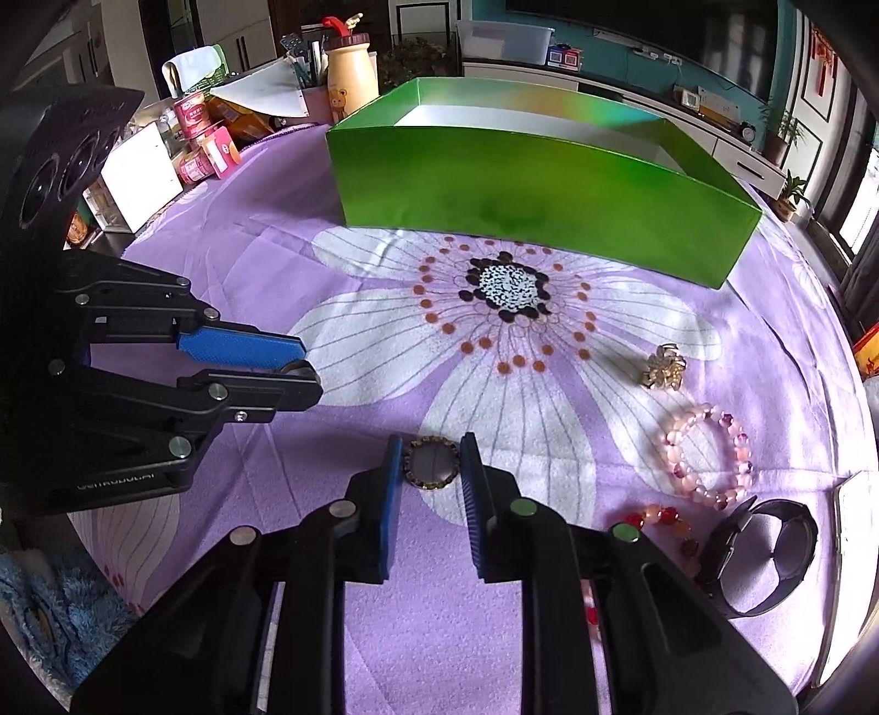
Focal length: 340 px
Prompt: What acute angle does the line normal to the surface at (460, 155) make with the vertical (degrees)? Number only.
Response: 89

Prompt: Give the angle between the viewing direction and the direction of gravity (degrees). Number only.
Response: 34

